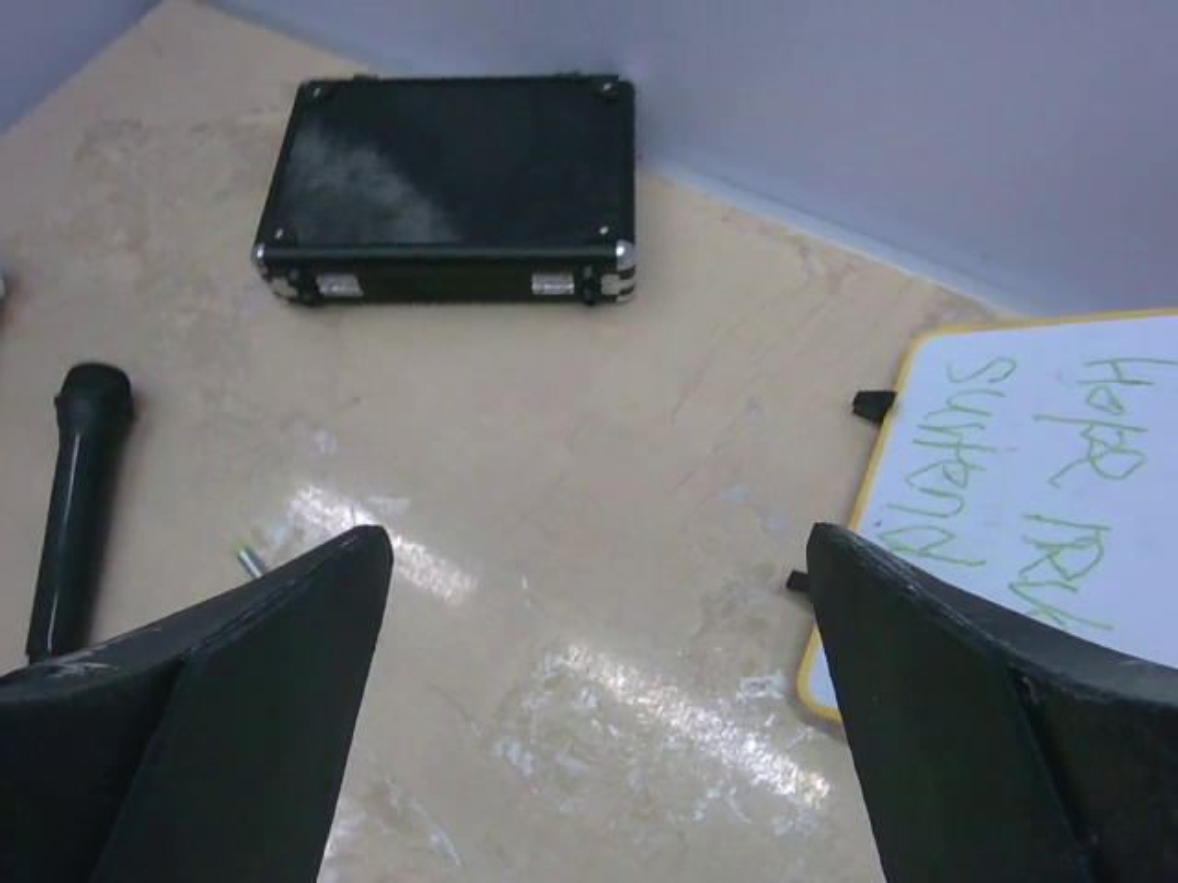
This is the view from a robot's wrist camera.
Comparing the black case with the yellow-rimmed white whiteboard, the nearer to the camera is the yellow-rimmed white whiteboard.
Judging from the image, the black case is about 29.1 cm long.
